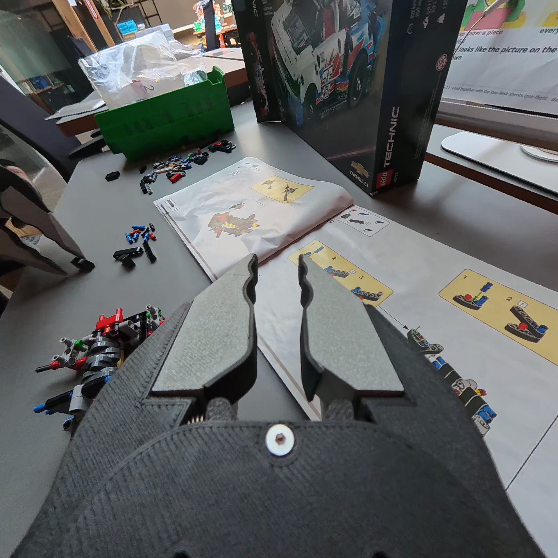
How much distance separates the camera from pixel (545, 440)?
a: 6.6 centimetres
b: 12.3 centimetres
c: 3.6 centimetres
b
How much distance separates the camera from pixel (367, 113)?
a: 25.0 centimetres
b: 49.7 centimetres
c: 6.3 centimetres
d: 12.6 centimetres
a
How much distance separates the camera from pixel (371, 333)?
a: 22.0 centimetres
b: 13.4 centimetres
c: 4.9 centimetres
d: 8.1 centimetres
d
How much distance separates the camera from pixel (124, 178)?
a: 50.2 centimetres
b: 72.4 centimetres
a
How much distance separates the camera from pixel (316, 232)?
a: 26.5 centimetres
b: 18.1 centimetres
a
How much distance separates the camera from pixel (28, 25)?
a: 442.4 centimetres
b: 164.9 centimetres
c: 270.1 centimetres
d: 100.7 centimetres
a
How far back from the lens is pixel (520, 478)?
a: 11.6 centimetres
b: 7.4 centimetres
a
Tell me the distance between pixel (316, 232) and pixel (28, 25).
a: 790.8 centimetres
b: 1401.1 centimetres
a
